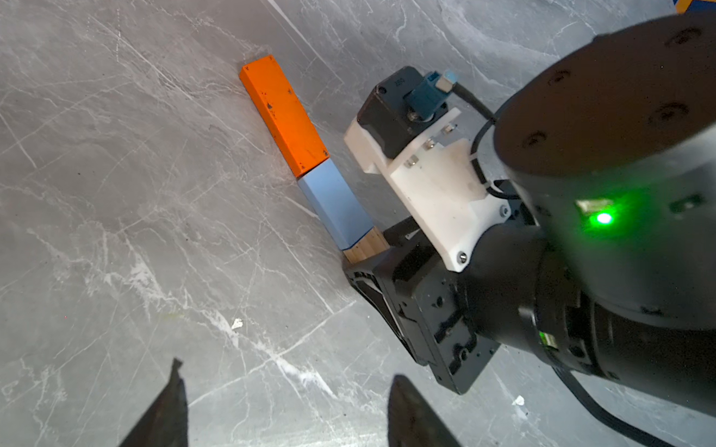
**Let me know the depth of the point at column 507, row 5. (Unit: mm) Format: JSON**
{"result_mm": 451}

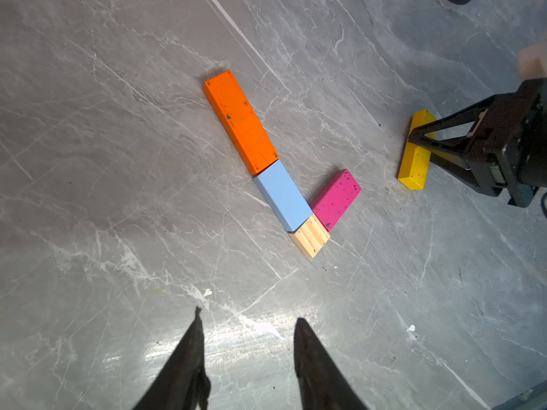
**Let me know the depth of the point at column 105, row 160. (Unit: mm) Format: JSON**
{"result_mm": 172}

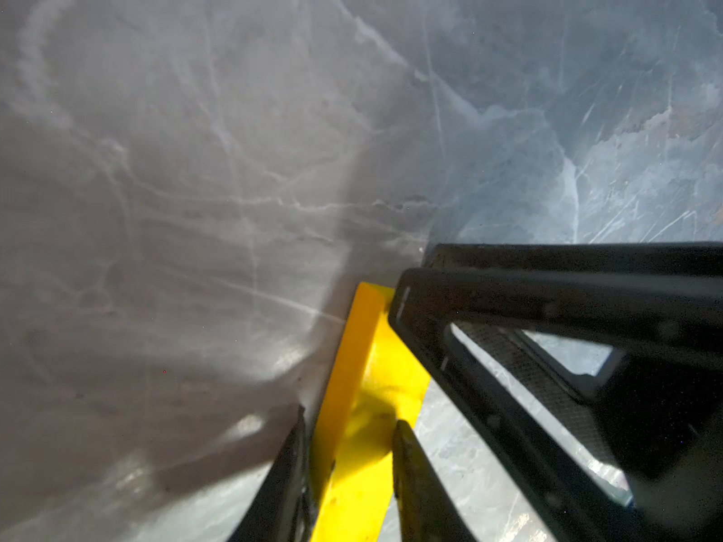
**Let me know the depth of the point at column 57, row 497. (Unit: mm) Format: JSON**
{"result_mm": 67}

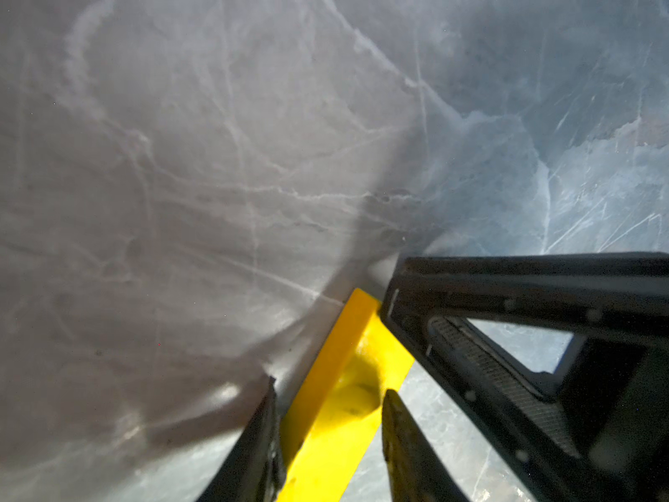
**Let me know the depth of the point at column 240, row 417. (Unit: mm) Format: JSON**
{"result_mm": 94}

